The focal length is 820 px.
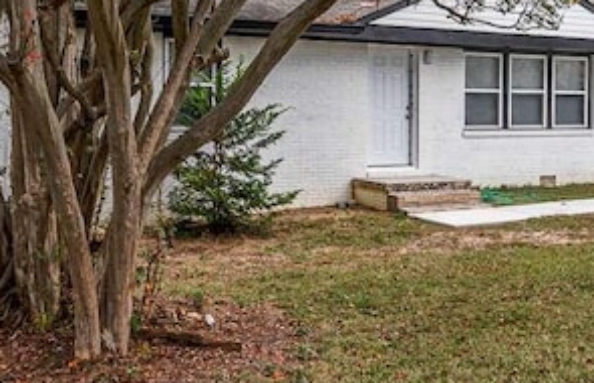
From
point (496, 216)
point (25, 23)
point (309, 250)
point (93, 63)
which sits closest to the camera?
point (25, 23)

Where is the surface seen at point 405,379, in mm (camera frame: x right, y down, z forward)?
(605, 1032, 4544)

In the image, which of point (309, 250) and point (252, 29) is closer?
point (309, 250)

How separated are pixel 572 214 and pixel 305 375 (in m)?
7.22

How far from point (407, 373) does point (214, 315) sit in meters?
1.78

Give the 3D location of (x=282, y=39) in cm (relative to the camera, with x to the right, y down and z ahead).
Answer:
(-8, -89, 473)

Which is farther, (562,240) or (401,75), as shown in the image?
(401,75)

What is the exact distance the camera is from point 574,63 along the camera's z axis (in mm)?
14511

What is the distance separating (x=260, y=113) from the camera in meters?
10.4

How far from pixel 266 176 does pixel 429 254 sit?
294cm

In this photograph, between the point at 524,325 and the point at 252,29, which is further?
the point at 252,29

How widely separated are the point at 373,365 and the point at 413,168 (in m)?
8.67

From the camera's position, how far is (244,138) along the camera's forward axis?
10251mm

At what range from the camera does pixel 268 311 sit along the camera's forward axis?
20.3ft

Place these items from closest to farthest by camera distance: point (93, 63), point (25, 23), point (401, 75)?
point (25, 23) → point (93, 63) → point (401, 75)

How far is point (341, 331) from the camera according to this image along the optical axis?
18.3ft

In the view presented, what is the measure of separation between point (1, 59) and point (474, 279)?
4.47 meters

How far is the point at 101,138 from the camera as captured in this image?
16.0 feet

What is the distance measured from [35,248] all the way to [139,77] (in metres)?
1.16

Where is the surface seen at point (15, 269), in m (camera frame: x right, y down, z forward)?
(-1.66, 0.45, 5.10)

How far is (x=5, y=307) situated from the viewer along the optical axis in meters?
5.20

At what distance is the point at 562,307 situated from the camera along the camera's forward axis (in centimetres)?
591

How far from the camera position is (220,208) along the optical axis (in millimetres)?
9972
